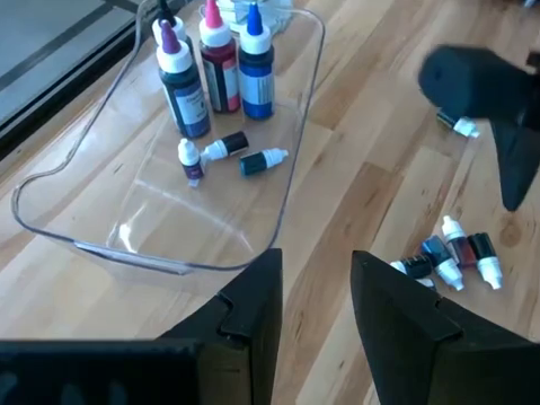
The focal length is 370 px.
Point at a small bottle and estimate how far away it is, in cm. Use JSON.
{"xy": [255, 37], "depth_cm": 31.1}
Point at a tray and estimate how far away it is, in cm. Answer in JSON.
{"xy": [107, 200], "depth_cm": 35.0}
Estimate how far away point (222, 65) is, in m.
0.345
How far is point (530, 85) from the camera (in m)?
0.216
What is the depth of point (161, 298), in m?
0.304
